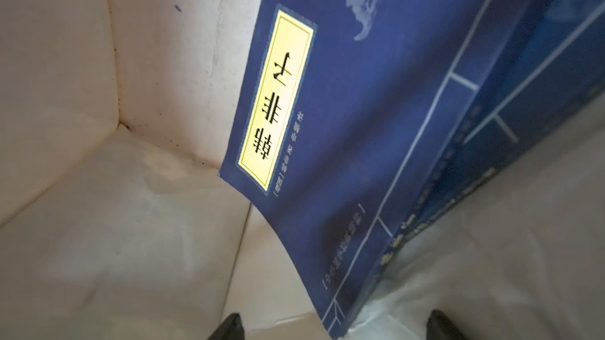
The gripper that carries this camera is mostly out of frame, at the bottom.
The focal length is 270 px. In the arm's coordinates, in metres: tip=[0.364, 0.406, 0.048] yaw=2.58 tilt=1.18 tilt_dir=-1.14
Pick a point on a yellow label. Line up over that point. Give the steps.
Yellow label: at (277, 101)
Going straight down, the gripper lands at: (399, 317)
Offset right in the picture ≈ -0.035 m
Offset up in the picture ≈ 0.088 m
Picture right, in the arm's axes = (cos(yaw), sin(yaw)) = (cos(2.58), sin(2.58)) = (-0.846, 0.533)
Picture up, in the arm's axes = (-sin(yaw), cos(yaw)) = (-0.533, -0.846)
Move = offset right × picture right + offset up × picture up = -0.035 × (-0.846, 0.533) + 0.088 × (-0.533, -0.846) = (-0.017, -0.093) m
Goal = tip + move = (0.364, 0.406) + (-0.017, -0.093) = (0.347, 0.313) m
Length of the move = √((-0.017)² + (-0.093)²) = 0.095 m
Already lined up (within 0.02 m)? 0.095 ≥ 0.02, so no
